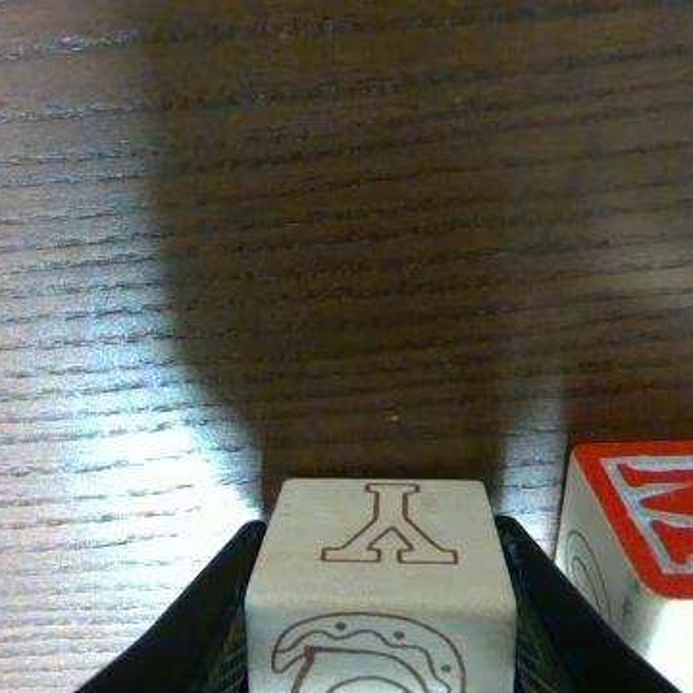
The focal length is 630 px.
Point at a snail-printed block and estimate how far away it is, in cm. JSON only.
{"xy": [382, 605], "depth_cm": 7.1}
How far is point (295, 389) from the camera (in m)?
0.09
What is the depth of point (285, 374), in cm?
9.0
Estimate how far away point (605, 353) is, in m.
0.09
